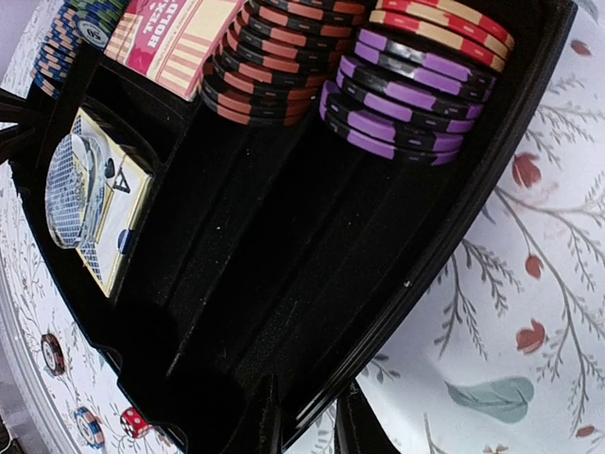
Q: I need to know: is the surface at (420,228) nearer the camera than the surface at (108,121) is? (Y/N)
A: Y.
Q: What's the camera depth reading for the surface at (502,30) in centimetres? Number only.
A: 6.6
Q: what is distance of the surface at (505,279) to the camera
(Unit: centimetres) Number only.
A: 8.9
